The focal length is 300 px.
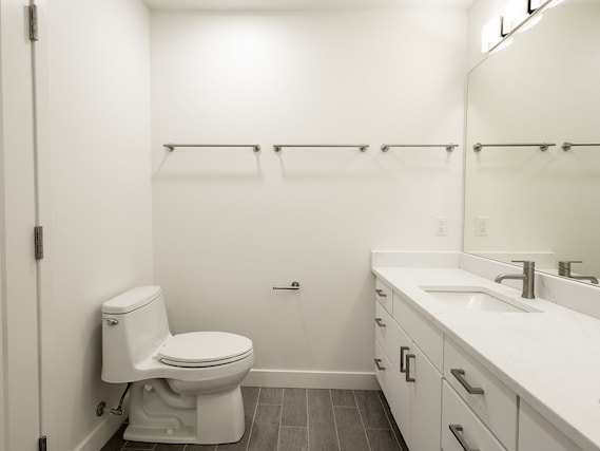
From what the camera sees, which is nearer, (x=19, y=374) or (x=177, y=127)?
(x=19, y=374)

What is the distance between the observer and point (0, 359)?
1.01 meters

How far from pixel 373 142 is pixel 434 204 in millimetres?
582

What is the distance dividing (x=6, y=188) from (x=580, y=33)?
7.17 ft

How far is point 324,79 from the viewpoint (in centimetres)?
199

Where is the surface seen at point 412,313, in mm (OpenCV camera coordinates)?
(495, 384, 1319)

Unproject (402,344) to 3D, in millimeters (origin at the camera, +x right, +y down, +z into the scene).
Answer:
(492, 572, 1446)

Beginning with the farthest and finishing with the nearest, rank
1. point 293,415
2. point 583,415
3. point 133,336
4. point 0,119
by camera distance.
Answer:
1. point 293,415
2. point 133,336
3. point 0,119
4. point 583,415

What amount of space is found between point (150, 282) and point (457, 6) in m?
2.69

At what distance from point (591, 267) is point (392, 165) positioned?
1136 mm

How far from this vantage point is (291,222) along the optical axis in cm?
203

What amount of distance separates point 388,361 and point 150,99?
2.19 m

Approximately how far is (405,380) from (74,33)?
2.15 meters

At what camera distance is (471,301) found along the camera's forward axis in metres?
1.54

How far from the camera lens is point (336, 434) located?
1608 millimetres

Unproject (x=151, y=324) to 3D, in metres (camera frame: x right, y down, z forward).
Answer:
(-0.79, 0.53, 1.63)

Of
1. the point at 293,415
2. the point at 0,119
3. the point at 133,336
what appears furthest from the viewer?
the point at 293,415

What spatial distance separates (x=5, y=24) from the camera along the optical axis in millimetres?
1021

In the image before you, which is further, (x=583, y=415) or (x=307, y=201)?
(x=307, y=201)

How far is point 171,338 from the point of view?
1.75 m

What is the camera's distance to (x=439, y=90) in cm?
198

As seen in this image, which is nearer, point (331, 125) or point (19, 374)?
point (19, 374)

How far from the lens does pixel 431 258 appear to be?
1.99 metres
